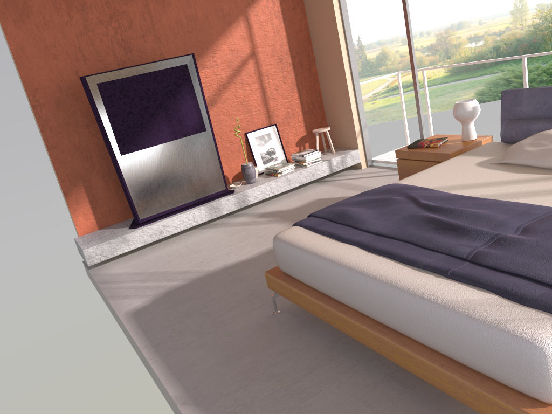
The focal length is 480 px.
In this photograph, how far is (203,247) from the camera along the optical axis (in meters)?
4.80

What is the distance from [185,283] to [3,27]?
304 cm

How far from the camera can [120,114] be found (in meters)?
4.81

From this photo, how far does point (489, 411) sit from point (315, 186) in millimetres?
4370

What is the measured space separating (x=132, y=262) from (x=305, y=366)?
276 cm

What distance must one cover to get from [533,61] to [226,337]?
880 inches

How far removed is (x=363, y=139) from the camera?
6221mm

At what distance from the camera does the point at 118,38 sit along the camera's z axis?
509 centimetres

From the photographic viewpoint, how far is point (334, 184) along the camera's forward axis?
592 cm

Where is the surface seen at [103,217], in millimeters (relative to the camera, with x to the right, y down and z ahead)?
(-1909, 116, 5281)

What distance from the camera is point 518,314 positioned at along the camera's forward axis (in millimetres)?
1702

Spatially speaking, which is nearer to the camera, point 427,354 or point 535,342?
point 535,342

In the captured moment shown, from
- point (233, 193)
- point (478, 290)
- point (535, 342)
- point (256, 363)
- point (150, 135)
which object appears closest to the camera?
point (535, 342)

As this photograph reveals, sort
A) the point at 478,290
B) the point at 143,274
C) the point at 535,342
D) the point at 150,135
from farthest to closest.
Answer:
the point at 150,135, the point at 143,274, the point at 478,290, the point at 535,342

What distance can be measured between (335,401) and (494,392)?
0.81m

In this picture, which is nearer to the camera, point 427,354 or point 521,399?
point 521,399

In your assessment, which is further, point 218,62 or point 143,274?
point 218,62

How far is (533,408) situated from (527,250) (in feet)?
2.26

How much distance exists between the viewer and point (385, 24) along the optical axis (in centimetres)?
2121

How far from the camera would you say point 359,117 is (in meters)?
6.13

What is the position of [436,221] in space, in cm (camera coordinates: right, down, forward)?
(84, 8, 249)

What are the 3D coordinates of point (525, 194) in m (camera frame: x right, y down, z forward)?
(1.43, -0.07, 2.73)

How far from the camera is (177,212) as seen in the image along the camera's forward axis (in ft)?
17.0
